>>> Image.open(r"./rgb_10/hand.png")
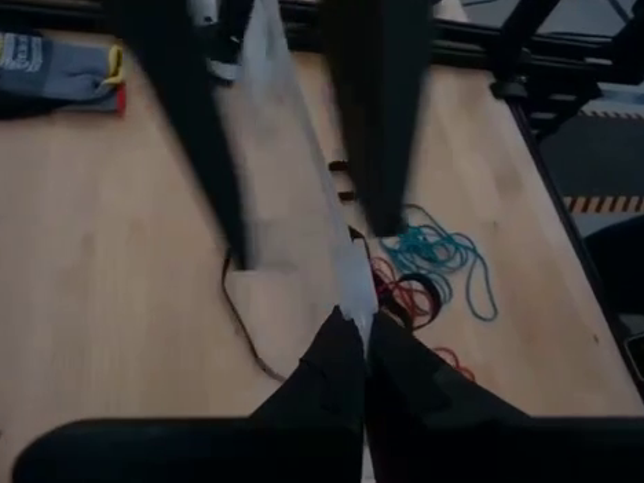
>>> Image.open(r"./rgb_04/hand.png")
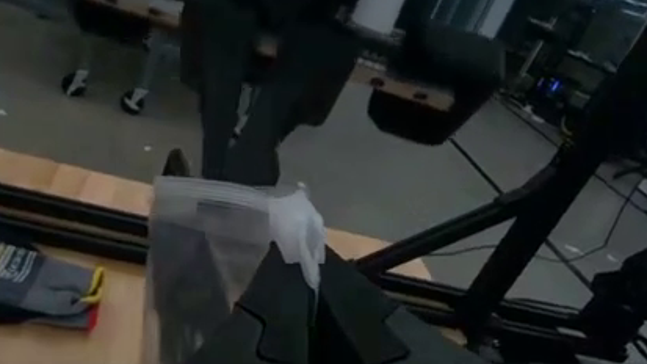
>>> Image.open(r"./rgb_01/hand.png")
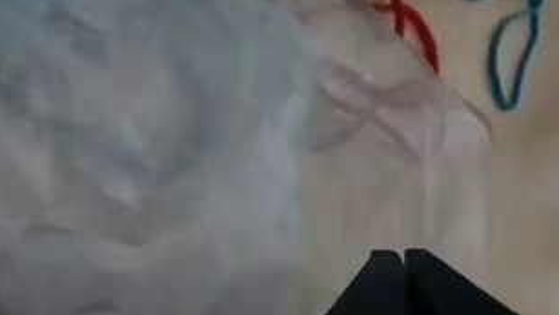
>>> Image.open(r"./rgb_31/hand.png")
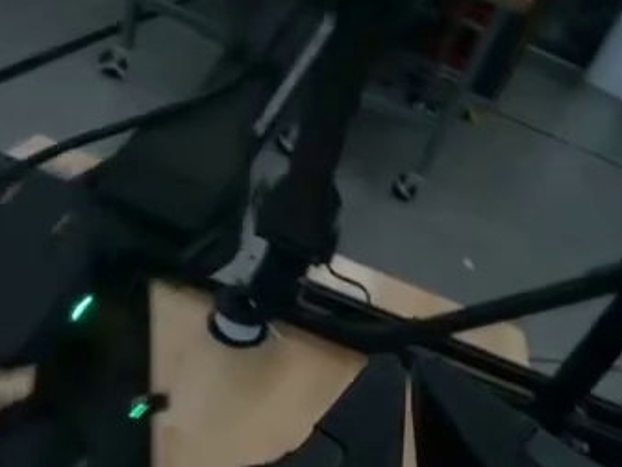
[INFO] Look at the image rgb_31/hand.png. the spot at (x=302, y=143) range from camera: 56.4 cm.
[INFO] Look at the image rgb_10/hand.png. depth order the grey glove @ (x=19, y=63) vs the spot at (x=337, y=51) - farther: The grey glove @ (x=19, y=63).
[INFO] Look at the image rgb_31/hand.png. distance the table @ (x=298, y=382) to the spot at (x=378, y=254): 178.0 cm.
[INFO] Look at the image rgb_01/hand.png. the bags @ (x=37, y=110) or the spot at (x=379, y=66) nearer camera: The bags @ (x=37, y=110).
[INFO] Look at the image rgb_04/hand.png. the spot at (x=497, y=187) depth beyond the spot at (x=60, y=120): 152.2 cm.
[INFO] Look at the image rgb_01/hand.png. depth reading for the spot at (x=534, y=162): 26.7 cm.
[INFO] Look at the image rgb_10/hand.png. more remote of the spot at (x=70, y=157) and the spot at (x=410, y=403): The spot at (x=70, y=157).
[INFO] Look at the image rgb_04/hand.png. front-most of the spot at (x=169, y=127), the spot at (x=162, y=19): The spot at (x=162, y=19).
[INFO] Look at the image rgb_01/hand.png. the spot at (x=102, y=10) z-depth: 11.3 cm.
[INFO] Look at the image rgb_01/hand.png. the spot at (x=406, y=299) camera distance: 8.3 cm.
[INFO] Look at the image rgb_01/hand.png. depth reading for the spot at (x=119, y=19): 11.5 cm.
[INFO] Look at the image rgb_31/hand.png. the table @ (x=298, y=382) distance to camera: 62.1 cm.
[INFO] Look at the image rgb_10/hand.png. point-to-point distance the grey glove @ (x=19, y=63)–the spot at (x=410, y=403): 51.0 cm.
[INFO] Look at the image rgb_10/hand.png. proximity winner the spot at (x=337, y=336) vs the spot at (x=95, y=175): The spot at (x=337, y=336).
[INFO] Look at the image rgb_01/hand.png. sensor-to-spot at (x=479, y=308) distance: 7.6 cm.
